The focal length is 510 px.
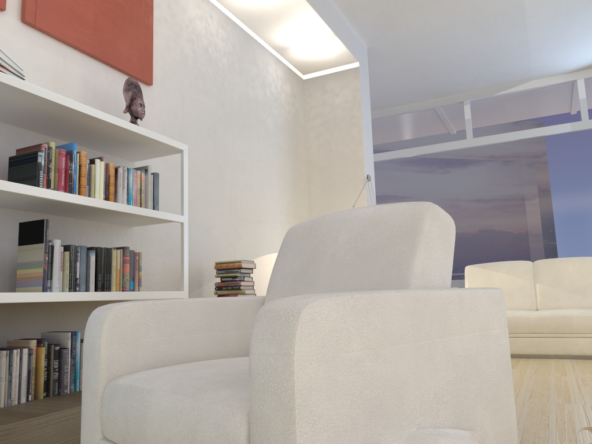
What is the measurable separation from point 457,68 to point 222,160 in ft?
13.5

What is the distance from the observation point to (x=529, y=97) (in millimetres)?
7895

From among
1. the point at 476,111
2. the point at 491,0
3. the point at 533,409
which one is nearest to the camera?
the point at 533,409

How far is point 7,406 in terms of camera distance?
212 cm

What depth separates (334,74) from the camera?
19.8 ft

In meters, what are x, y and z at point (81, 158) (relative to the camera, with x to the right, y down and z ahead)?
(-1.08, -0.32, 2.59)

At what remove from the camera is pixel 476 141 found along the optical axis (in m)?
7.73

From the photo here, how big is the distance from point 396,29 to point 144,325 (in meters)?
5.30

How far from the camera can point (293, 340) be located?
88 cm

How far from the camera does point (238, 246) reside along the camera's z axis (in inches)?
179

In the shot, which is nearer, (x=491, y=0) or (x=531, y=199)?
(x=491, y=0)

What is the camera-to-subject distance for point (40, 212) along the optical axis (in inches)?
109

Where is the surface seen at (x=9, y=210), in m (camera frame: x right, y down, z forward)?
(-1.47, -0.06, 2.64)

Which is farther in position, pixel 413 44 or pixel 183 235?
pixel 413 44

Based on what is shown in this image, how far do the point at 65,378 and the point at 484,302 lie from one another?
193cm

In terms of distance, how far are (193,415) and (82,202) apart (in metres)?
1.73

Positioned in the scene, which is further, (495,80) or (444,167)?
(444,167)

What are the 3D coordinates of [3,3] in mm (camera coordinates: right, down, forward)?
(-1529, -1140, 2677)

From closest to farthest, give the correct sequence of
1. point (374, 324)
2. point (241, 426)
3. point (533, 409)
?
point (241, 426)
point (374, 324)
point (533, 409)

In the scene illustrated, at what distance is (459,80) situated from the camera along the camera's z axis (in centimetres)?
737

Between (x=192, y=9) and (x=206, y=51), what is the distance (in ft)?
1.13

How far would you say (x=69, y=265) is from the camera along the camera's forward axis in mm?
2464

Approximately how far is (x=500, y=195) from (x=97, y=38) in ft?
40.1
